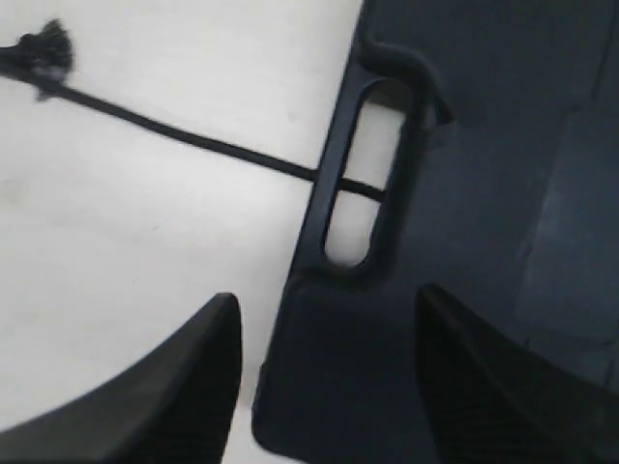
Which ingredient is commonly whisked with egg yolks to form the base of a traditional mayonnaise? Oil
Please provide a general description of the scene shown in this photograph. A large, dark, flat object with an elongated handle opening lies on a pale surface. A thin black strip, resembling a cord or rod, extends from the left side and is visible through the opening. Blurred dark gripper fingers appear along the bottom edge.
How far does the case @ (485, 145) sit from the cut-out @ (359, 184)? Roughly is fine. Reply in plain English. Somewhere around 81 mm.
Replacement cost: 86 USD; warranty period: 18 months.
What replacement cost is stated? The stated replacement cost is 86 USD.
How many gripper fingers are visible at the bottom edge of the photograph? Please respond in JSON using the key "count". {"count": 2}
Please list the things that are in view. The view contains a dark flat object with a handle opening, a thin black cord-like strip, a pale surface and gripper fingers.
